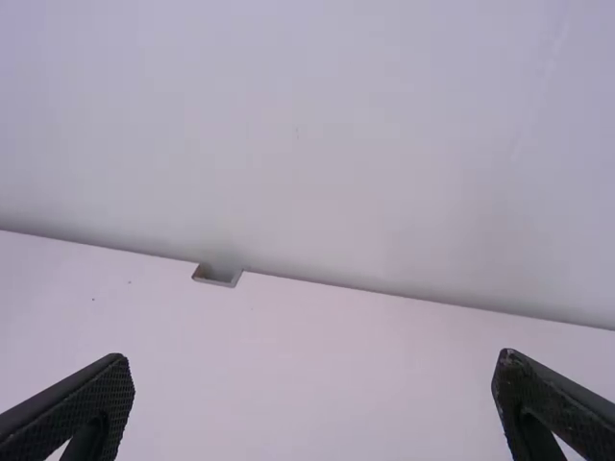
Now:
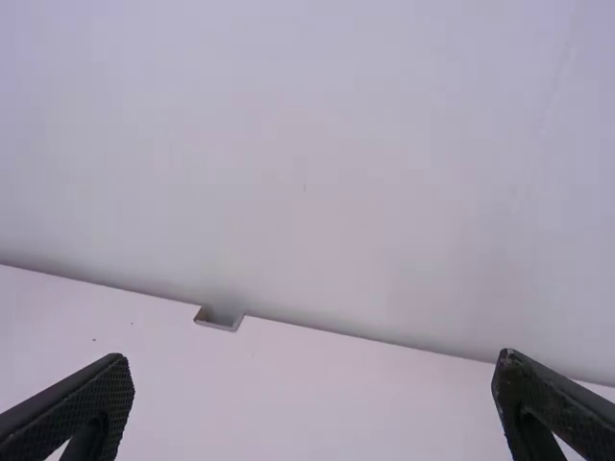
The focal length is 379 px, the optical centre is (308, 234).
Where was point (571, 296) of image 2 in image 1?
[576, 240]
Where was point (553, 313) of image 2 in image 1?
[557, 258]
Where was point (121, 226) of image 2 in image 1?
[113, 184]
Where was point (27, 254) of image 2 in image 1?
[22, 218]
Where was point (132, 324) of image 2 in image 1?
[130, 283]
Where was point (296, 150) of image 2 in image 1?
[286, 94]
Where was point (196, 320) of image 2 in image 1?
[194, 277]
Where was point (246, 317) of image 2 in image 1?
[244, 273]
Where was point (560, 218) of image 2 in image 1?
[567, 157]
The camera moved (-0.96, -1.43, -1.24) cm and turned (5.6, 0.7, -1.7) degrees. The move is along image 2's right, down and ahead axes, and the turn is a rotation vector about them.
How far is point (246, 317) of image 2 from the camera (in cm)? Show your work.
Match in image 1: (244, 273)
Lens distortion: small
With the camera's turn undone = (244, 273) rotated by (-5.6, -0.7, 1.7) degrees = (237, 309)
Disparity in x = 237 − 246 = -9 px, too small to triangulate
Depth by eye ≈ 52.4 cm
